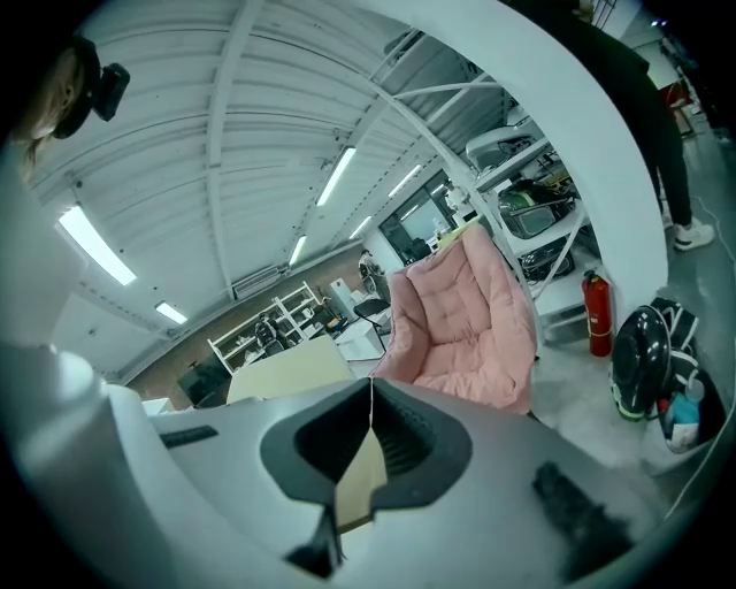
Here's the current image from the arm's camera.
quick q: the spot at pixel (332, 237) farther from cam than the spot at pixel (524, 262)? Yes.
Say the depth of the spot at pixel (270, 227). No need to be exact. Approximately 3.2 m.
Need the farther of the spot at pixel (411, 181) and the spot at pixel (375, 359) from the camera. The spot at pixel (411, 181).
If I'm looking through this camera, how far away is the spot at pixel (217, 342)? No need to be exact. Approximately 3.4 m.
